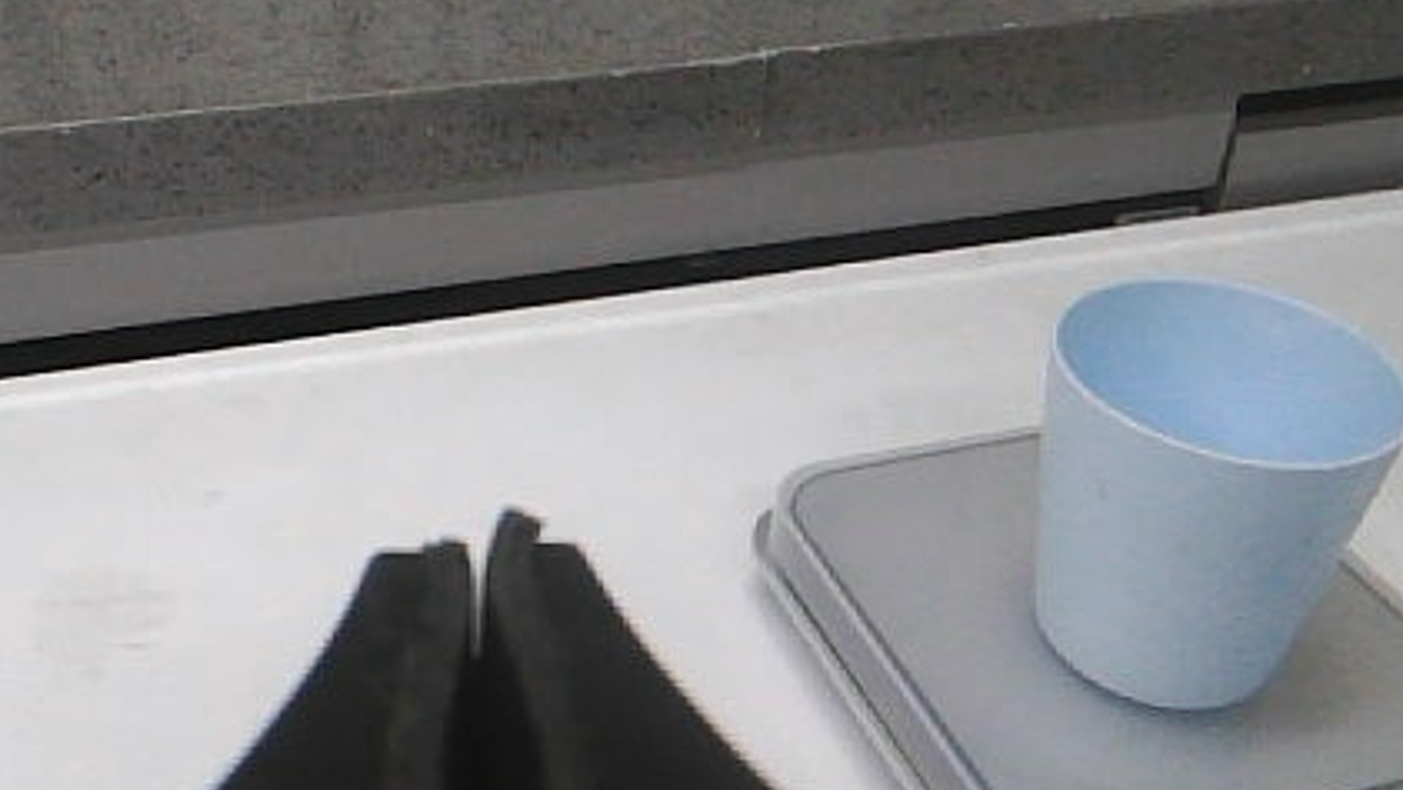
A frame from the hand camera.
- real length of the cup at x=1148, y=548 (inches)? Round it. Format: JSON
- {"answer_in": 4}
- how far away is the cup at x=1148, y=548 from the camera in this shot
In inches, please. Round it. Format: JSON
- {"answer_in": 14}
